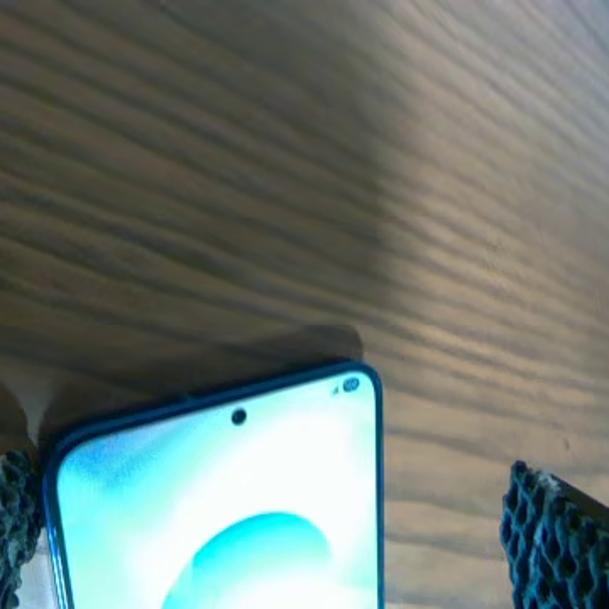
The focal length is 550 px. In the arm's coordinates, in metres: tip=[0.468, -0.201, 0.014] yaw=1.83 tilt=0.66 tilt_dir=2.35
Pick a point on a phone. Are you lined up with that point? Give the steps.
Phone: pixel (213, 491)
Spot straight below the gripper: (210, 456)
Offset right in the picture: about 0.001 m
Offset up in the picture: about -0.008 m
Picture right, in the arm's axes = (cos(yaw), sin(yaw)) = (cos(1.83), sin(1.83)) = (-0.256, 0.967)
Picture up, in the arm's axes = (-sin(yaw), cos(yaw)) = (-0.967, -0.256)
Move = offset right * picture right + offset up * picture up = 0.001 * (-0.256, 0.967) + (-0.008) * (-0.967, -0.256) = (0.007, 0.003) m
New position = tip + move = (0.468, -0.201) + (0.007, 0.003) = (0.475, -0.198) m
Length of the move = sqrt(0.007^2 + 0.003^2) = 0.008 m
Lined up (within 0.02 m)? 0.008 < 0.02, so yes
